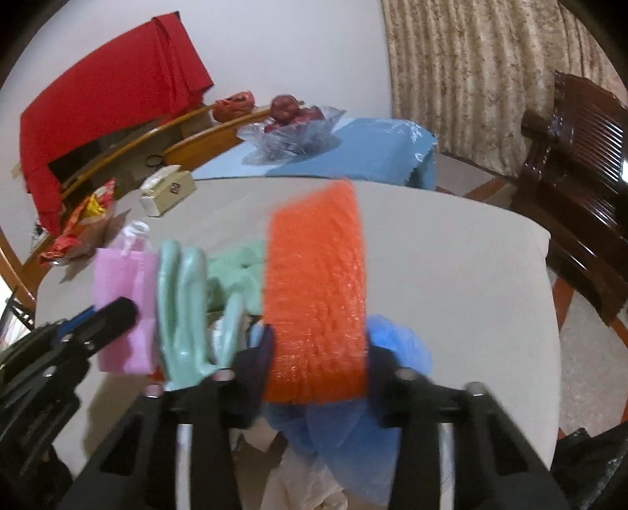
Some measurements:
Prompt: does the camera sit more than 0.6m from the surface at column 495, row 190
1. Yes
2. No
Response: 1

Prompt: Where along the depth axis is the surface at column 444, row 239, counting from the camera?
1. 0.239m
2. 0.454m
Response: 1

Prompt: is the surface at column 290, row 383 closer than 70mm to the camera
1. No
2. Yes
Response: 1

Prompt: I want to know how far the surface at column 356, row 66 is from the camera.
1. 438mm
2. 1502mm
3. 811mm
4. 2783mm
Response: 2

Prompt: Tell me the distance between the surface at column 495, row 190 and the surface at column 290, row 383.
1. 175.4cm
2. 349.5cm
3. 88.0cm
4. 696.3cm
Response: 1

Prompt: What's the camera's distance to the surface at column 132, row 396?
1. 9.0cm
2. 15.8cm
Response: 2

